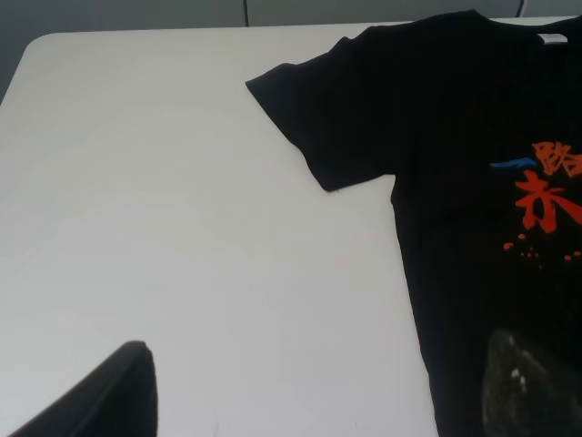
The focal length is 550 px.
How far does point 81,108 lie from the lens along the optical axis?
23.06 inches

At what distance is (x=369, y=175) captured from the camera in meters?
0.528

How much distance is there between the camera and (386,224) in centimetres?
49.7

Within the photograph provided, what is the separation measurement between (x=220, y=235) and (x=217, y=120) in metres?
0.149

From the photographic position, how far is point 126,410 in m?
0.103

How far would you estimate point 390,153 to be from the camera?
0.542 metres

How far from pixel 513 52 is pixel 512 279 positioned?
0.307 m

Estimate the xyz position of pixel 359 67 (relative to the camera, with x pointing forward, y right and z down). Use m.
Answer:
(0.619, 0.071, -0.172)

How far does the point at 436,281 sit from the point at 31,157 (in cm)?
40.0

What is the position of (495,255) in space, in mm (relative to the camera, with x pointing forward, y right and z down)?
(464, 166, 28)

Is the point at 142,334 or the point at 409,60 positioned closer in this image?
the point at 142,334

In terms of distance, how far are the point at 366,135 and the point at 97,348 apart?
12.48 inches

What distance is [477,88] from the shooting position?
0.594m

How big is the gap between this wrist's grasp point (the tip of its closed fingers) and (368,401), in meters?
0.296

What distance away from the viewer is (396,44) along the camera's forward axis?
0.639 meters

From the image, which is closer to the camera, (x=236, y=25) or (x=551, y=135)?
(x=551, y=135)

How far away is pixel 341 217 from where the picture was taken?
501mm

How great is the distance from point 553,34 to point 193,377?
55.4 cm

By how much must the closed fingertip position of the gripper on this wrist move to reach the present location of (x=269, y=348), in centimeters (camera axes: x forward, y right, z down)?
(29.9, -2.4, 6.7)

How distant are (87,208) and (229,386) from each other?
0.715ft

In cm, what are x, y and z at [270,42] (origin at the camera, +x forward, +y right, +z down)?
(65.9, -3.1, -21.3)

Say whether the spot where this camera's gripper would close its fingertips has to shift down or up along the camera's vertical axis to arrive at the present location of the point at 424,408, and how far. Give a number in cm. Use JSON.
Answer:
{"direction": "down", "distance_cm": 10.3}

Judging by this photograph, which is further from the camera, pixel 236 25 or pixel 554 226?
pixel 236 25

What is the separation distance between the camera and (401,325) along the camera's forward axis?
0.436m

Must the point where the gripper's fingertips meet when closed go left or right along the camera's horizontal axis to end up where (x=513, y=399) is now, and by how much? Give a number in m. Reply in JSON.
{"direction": "right", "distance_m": 0.039}
